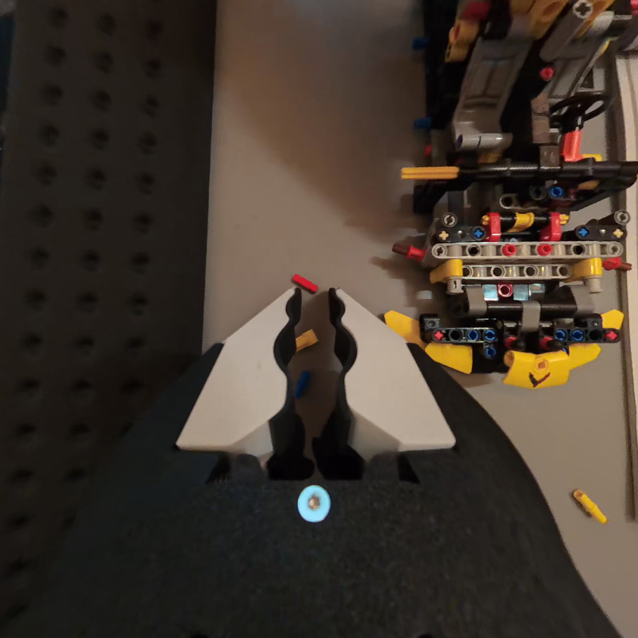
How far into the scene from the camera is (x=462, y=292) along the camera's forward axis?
127 mm

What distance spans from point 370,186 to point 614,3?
11.4 centimetres

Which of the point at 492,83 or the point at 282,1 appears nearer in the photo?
the point at 492,83

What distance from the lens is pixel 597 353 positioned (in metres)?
0.13

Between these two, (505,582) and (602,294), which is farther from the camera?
(602,294)

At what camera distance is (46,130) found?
0.14 meters

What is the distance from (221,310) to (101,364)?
0.06 meters

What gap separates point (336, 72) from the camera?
162mm

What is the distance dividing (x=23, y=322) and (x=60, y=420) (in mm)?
52

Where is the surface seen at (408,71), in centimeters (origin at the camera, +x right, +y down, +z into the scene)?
(5.4, -14.8, 16.1)

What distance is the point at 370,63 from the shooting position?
0.16 meters

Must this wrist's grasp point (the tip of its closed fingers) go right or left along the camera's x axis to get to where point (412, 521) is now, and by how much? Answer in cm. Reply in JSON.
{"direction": "right", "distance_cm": 1.7}

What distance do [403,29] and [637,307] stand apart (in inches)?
8.26

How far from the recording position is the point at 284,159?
0.16m

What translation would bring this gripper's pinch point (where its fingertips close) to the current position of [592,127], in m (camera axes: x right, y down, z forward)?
(0.159, -0.096, 0.003)

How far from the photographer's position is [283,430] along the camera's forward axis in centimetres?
7.2

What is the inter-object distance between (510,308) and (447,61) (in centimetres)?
12.3

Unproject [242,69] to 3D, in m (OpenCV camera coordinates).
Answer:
(-0.047, -0.153, 0.164)

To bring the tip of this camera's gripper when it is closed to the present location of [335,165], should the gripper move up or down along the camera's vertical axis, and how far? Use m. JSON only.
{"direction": "up", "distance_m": 0.076}

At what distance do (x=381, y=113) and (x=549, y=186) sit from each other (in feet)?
0.33

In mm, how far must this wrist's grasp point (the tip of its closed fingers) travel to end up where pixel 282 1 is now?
183

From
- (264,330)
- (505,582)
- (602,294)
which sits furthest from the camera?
(602,294)

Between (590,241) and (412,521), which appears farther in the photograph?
(590,241)

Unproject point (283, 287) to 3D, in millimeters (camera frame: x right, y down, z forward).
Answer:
(-21, -18, 157)

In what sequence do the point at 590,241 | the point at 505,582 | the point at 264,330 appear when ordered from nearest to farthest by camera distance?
the point at 505,582 < the point at 264,330 < the point at 590,241

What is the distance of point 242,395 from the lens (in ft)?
0.25

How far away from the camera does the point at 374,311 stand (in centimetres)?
15.4
